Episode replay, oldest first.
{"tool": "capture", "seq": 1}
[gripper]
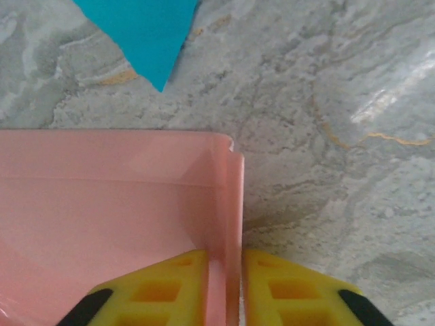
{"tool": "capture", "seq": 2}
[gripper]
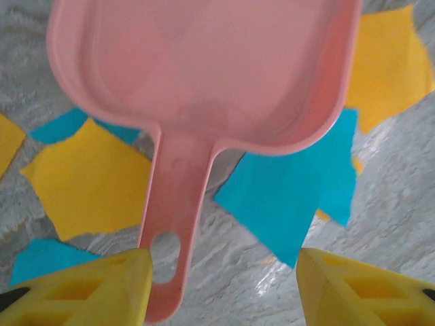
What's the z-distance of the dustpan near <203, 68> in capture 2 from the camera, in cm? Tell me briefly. Roughly 14.7 centimeters from the viewpoint.
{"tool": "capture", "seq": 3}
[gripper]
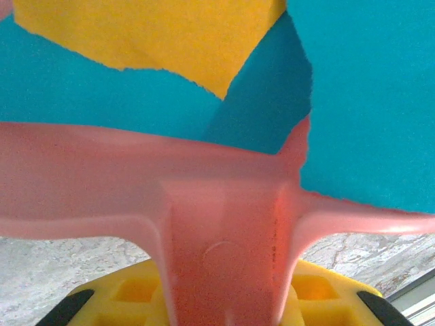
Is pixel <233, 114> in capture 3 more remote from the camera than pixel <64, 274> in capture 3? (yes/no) no
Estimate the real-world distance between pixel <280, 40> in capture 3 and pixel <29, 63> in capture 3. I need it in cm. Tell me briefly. Somewhere around 6.1 centimeters.
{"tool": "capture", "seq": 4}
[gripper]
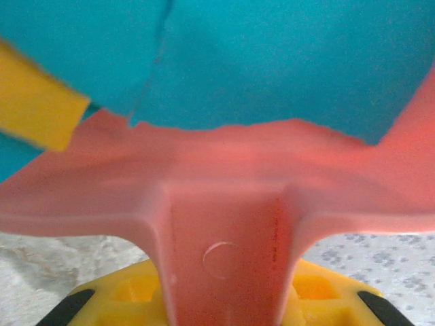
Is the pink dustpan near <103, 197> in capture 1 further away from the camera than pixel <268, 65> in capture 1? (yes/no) yes
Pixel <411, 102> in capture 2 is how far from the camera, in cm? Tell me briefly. 15.8 centimeters from the camera.
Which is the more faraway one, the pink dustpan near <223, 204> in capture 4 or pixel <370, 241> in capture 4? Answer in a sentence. I'd go with pixel <370, 241> in capture 4.
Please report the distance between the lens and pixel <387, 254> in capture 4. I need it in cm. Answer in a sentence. Its depth is about 66.4 centimeters.
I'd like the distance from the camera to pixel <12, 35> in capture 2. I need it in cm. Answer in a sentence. It's 13.9 centimeters away.
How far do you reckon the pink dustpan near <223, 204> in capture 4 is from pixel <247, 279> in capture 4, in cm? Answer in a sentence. They're about 1.8 centimeters apart.
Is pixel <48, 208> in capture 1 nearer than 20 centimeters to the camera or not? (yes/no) yes
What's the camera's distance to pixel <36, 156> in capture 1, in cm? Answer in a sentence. Its depth is about 8.4 centimeters.
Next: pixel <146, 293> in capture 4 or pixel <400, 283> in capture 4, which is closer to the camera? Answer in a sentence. It's pixel <146, 293> in capture 4.
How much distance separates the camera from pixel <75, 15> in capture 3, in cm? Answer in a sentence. Its depth is about 6.0 centimeters.
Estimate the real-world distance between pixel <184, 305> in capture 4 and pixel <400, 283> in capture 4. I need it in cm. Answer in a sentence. The distance is about 77.2 centimeters.
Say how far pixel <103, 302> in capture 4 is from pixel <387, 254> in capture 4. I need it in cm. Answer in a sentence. The distance is about 77.6 centimeters.
